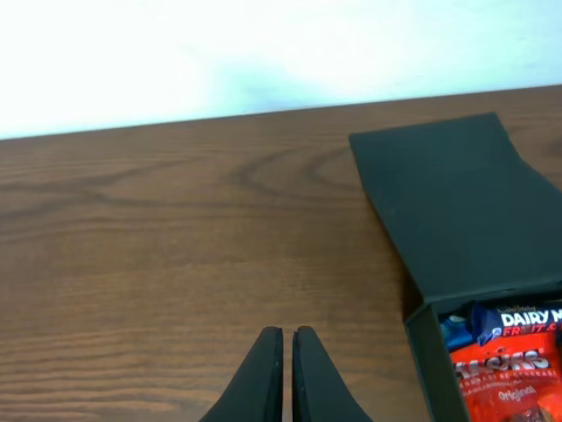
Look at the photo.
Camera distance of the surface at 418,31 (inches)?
18 in
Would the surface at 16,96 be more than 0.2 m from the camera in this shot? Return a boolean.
True
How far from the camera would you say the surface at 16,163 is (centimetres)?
51 cm
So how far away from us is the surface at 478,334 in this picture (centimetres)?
33 cm
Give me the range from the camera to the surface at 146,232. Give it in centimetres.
45 cm
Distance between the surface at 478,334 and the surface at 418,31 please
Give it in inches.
14 in
